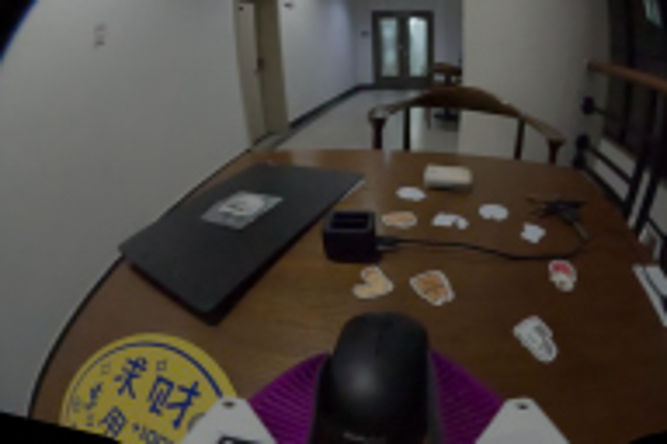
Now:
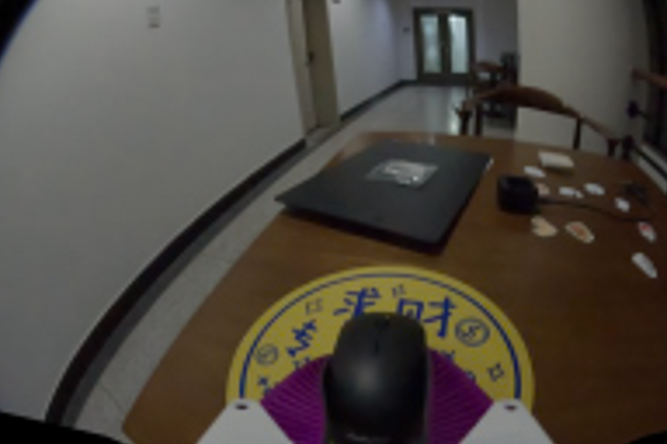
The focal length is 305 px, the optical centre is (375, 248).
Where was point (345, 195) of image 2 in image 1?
[167, 244]
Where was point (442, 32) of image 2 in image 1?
[401, 36]
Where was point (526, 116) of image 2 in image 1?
[469, 118]
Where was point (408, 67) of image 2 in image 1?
[365, 71]
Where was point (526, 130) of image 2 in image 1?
[468, 133]
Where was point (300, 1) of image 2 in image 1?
[252, 8]
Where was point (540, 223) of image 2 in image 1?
[371, 277]
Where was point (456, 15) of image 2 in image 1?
[416, 18]
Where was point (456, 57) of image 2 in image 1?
[415, 60]
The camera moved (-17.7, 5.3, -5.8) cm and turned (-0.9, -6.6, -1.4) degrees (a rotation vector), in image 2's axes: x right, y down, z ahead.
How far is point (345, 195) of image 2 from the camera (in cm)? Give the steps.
Match in image 1: (167, 244)
Lens distortion: too large to triangulate
Estimated depth ≈ 39.1 cm
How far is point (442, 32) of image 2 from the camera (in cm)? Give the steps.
Match in image 1: (401, 36)
Lens distortion: too large to triangulate
Estimated depth ≈ 514.5 cm
